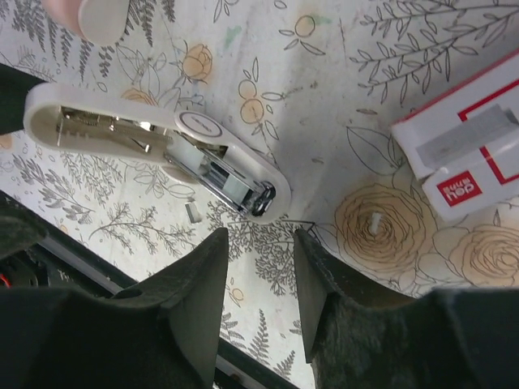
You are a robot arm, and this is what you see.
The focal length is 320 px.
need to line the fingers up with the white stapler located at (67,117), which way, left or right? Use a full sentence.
Horizontally, the white stapler located at (67,117) is offset from the gripper to the left.

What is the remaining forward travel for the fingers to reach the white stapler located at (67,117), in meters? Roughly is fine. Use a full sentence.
Counting only the direction the gripper points, the white stapler located at (67,117) is ahead of the jaw tips by 0.02 meters.

